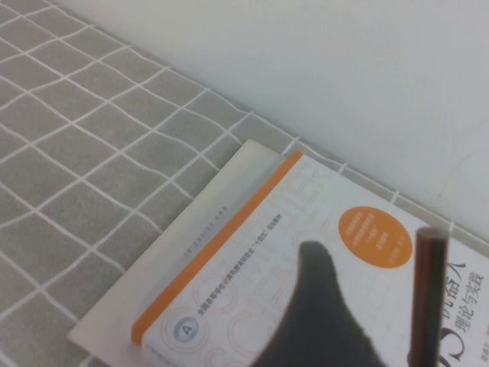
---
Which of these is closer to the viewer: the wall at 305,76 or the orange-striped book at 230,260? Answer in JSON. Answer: {"answer": "orange-striped book"}
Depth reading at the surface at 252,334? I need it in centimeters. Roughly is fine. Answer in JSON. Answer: {"answer_cm": 24}
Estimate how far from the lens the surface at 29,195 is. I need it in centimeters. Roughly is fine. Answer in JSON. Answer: {"answer_cm": 29}
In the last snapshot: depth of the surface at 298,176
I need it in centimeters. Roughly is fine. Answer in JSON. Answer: {"answer_cm": 33}
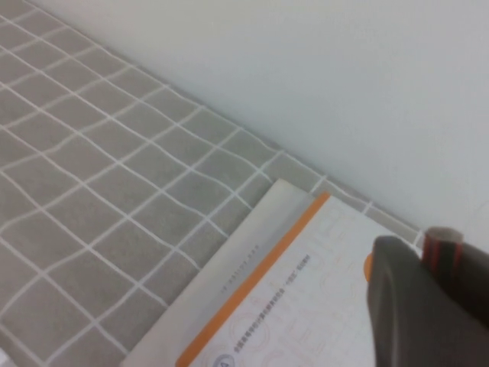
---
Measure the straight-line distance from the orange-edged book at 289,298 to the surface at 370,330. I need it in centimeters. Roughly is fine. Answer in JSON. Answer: {"answer_cm": 5}
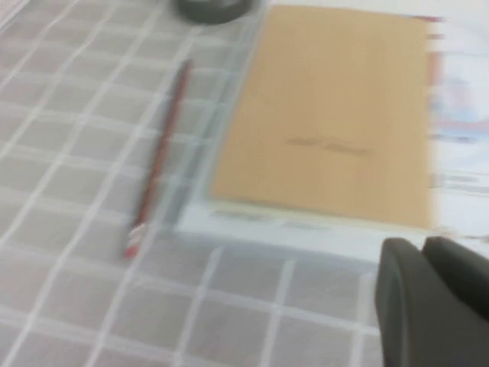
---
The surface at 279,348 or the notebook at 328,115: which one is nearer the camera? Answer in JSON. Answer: {"answer": "surface at 279,348"}
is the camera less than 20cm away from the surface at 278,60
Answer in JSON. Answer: {"answer": false}
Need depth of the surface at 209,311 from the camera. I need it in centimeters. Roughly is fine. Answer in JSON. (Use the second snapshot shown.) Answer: {"answer_cm": 30}
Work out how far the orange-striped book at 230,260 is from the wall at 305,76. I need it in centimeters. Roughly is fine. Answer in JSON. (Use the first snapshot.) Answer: {"answer_cm": 18}
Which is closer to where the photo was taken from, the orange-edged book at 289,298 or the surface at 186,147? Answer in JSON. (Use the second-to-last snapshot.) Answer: {"answer": "orange-edged book at 289,298"}
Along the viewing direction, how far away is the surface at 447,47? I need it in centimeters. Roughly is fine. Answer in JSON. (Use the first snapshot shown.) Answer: {"answer_cm": 30}
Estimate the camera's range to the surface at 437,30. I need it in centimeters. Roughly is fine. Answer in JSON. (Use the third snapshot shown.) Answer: {"answer_cm": 40}
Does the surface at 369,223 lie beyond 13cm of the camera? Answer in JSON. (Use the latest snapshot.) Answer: {"answer": true}
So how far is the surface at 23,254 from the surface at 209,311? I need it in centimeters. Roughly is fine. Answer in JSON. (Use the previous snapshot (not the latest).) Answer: {"answer_cm": 13}
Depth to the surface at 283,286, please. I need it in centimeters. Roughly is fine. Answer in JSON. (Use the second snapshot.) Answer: {"answer_cm": 30}
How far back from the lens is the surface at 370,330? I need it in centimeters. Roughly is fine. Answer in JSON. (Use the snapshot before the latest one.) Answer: {"answer_cm": 29}
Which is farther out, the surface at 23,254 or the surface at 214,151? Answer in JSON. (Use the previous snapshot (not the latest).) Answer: {"answer": "surface at 214,151"}
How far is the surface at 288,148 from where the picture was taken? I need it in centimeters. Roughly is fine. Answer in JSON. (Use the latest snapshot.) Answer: {"answer_cm": 32}
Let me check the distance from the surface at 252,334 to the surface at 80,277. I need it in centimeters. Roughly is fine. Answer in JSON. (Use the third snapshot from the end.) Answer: {"answer_cm": 10}
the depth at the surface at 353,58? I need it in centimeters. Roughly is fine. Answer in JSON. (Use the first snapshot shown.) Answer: {"answer_cm": 34}
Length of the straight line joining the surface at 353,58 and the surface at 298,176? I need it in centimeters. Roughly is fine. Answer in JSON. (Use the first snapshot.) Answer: {"answer_cm": 10}
